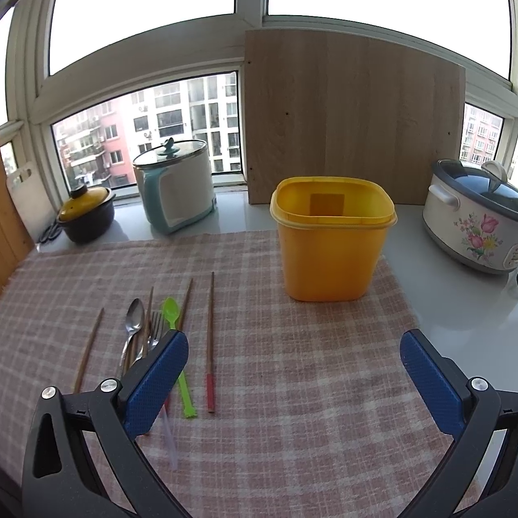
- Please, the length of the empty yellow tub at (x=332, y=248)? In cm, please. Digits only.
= 17.4
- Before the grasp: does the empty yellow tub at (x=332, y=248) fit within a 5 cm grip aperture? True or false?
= false
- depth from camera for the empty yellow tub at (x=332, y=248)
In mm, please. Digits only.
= 277
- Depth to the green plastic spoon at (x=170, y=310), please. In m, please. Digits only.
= 0.317
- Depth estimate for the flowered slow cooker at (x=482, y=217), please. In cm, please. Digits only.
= 33.1
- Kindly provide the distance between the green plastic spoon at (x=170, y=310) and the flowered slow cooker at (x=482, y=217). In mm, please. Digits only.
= 506
